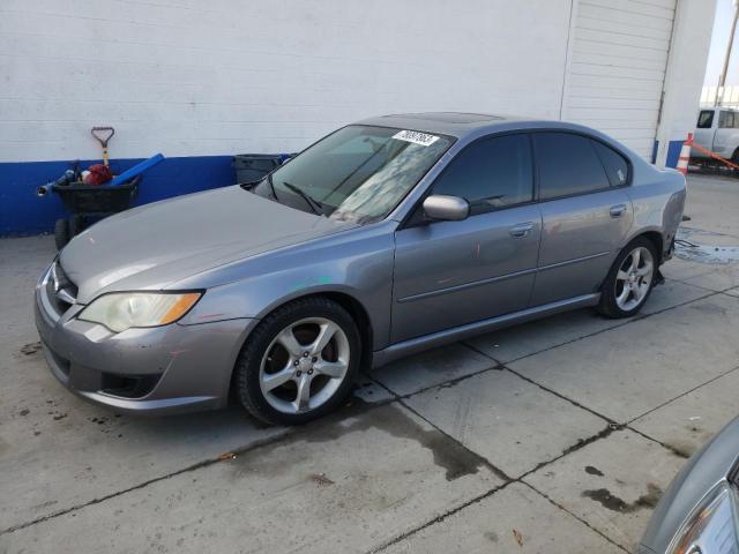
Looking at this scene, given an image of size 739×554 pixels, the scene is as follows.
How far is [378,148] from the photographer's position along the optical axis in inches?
152

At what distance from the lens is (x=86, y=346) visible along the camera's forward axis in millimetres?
2744

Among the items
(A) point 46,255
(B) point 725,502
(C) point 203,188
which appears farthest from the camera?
(C) point 203,188

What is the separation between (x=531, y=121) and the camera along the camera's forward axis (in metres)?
4.10

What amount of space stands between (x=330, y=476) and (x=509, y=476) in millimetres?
840

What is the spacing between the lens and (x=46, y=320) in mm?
3014

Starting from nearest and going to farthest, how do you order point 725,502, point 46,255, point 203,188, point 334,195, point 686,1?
point 725,502
point 334,195
point 46,255
point 203,188
point 686,1

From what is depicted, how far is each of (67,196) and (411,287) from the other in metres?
4.11

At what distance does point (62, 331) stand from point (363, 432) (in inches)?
60.7

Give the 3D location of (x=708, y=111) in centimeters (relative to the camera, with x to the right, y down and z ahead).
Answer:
(914, -447, 1642)

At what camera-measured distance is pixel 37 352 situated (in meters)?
3.91

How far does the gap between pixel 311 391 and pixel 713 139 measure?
650 inches

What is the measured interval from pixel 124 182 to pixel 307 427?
4239 mm

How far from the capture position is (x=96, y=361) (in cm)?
273

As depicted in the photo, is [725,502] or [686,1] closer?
[725,502]

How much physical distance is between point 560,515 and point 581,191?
2378 mm

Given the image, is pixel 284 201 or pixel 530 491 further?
pixel 284 201

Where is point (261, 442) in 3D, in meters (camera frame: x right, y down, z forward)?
(-0.54, 0.83, 3.05)

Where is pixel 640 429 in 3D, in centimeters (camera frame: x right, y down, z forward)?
(146, 82, 328)

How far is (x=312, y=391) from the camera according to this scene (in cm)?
328

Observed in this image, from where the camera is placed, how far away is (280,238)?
10.3 ft

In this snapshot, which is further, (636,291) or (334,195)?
(636,291)

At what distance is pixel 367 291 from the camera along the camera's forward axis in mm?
3219
